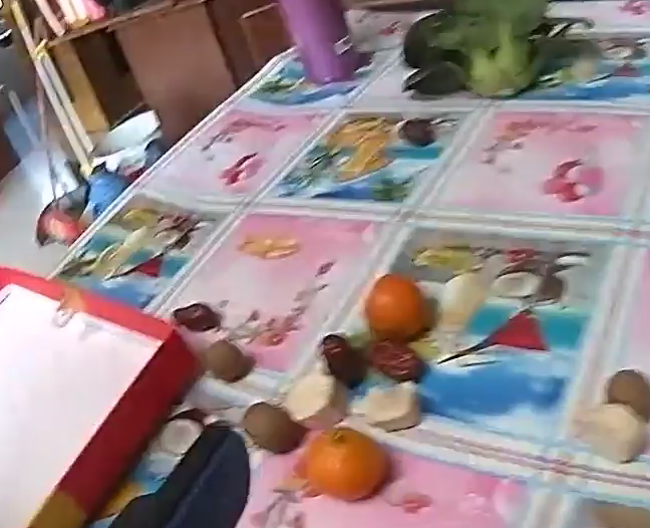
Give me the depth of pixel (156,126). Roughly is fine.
198 cm

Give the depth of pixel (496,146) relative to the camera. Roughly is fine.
43 cm

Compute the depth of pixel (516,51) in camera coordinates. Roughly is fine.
46 cm

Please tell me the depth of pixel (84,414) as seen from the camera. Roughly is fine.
34 cm

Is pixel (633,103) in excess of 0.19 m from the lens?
yes

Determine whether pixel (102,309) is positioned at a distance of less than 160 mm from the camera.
no

